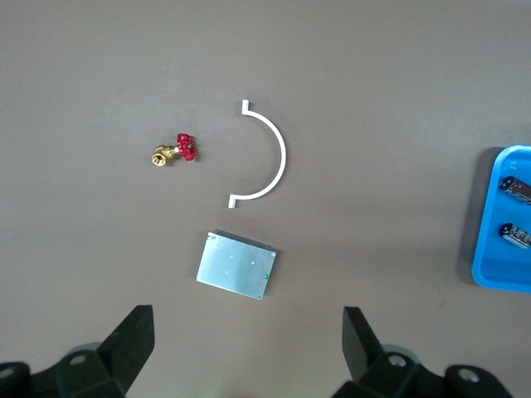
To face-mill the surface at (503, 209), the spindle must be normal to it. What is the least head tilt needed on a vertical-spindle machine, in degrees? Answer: 2°.
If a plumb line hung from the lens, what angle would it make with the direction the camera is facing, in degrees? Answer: 8°.
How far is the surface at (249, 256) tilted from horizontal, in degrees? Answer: 0°.
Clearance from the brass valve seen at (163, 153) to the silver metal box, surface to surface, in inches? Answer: 5.9 inches.
